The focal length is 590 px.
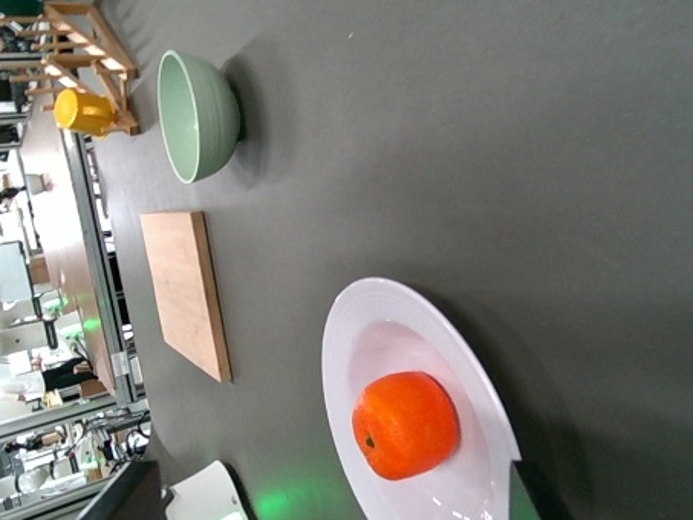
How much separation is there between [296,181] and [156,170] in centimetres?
49.9

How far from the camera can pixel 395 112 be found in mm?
390

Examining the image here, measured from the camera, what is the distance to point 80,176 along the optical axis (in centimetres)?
202.4

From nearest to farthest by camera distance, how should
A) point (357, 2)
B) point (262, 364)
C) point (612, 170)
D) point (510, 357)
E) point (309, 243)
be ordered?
point (612, 170)
point (510, 357)
point (357, 2)
point (309, 243)
point (262, 364)

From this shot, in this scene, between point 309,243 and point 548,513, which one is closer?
point 548,513

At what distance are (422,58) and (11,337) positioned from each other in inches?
106.95

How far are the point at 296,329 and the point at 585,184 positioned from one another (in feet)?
1.223

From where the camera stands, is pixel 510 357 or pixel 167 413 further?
pixel 167 413

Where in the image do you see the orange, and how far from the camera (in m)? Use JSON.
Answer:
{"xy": [407, 425], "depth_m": 0.361}

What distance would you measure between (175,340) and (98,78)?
555 millimetres

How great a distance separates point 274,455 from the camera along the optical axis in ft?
2.389

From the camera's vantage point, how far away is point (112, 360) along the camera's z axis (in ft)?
6.893

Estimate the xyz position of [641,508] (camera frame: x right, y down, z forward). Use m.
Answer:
(0.142, 0.120, 0.276)

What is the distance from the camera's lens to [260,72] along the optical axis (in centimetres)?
55.3

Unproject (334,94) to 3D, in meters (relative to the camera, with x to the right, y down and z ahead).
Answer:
(-0.009, -0.125, 0.450)

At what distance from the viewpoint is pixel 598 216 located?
271 millimetres

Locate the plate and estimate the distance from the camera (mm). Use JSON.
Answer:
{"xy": [374, 315], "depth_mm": 407}

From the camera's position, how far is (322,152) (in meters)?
0.483

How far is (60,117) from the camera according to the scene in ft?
3.292
